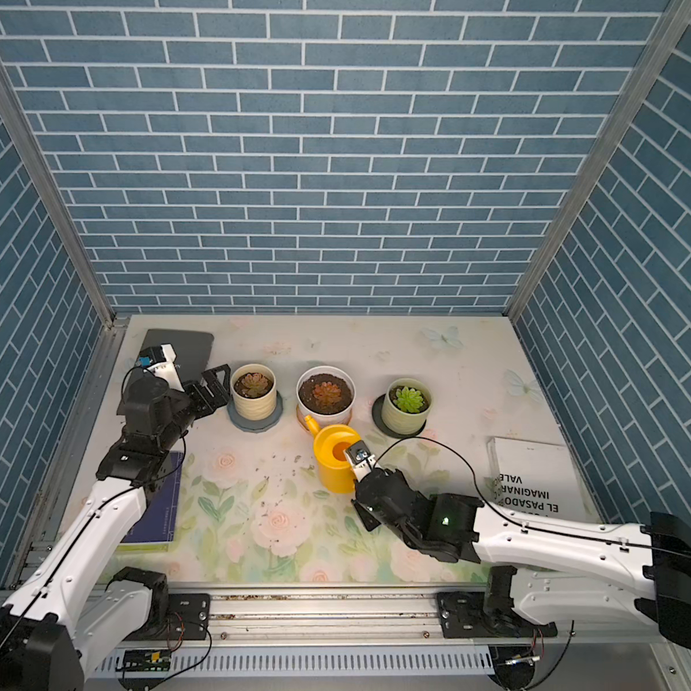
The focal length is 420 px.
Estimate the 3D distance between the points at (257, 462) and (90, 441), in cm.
39.1
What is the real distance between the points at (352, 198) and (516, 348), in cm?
62.8
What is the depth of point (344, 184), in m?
0.964
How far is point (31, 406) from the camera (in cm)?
90.9
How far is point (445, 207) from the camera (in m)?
1.010
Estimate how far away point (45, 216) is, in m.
0.974
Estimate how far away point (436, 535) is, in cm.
56.6
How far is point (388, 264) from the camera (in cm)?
112.9
